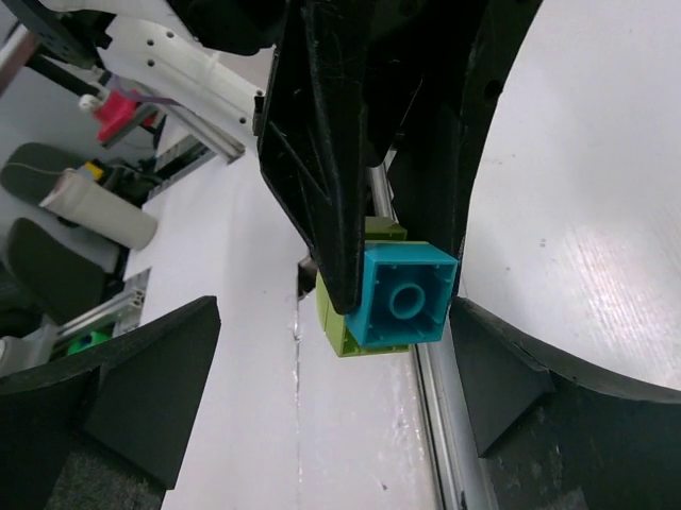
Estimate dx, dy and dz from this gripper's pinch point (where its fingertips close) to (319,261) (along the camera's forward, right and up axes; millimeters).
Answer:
(5, -5, 15)

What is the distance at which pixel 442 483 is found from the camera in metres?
0.36

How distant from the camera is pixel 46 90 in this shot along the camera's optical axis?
88.25 inches

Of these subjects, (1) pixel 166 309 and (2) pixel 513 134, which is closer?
(2) pixel 513 134

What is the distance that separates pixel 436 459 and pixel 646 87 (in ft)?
1.36

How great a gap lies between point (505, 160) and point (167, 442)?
450 millimetres

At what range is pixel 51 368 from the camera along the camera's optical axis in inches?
3.25

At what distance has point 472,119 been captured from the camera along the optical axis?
5.75 inches

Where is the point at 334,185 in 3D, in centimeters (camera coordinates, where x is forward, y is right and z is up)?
(13.7, -0.5, 2.2)

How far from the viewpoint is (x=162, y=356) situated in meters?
0.10

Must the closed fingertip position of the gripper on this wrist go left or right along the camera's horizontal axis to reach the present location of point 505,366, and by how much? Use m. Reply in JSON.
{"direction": "right", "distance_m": 0.042}

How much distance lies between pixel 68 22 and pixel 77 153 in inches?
105.26

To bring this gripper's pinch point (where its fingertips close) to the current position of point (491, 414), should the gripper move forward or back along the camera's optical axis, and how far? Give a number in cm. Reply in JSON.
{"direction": "back", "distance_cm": 4.3}

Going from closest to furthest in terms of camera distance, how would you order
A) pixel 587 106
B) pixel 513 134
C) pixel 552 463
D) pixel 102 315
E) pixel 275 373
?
pixel 552 463, pixel 587 106, pixel 513 134, pixel 275 373, pixel 102 315

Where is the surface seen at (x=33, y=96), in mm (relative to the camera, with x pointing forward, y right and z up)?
(2259, -1731, 855)

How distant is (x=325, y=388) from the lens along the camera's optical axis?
1.510 feet

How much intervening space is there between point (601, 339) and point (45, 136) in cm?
303.7

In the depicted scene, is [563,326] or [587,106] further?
[587,106]

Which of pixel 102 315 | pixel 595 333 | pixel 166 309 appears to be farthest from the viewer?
pixel 102 315

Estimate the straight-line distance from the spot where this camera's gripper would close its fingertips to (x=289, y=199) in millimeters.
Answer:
47

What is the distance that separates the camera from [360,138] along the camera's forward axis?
0.437 feet

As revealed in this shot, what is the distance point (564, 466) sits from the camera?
71mm

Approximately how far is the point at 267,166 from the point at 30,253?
1.85m

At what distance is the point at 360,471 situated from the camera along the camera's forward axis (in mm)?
393

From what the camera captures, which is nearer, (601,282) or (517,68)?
(601,282)

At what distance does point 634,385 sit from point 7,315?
2963 mm

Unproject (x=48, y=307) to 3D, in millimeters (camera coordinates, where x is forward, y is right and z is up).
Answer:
(1613, -1178, -217)
